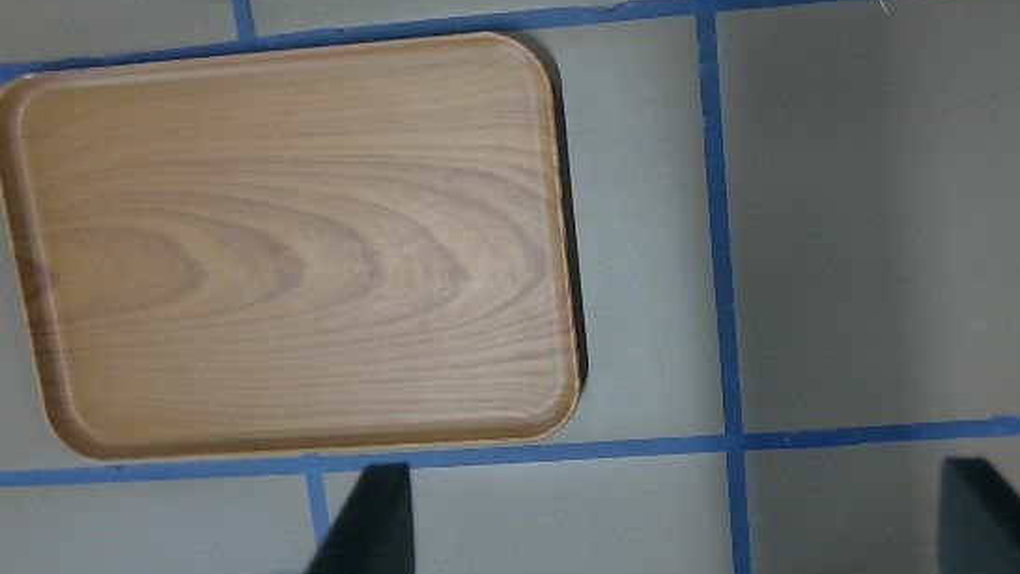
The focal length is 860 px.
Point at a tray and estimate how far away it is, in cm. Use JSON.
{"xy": [296, 251], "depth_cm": 47.9}
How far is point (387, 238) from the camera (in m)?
0.473
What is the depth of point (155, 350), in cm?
49.4
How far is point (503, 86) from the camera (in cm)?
45.4
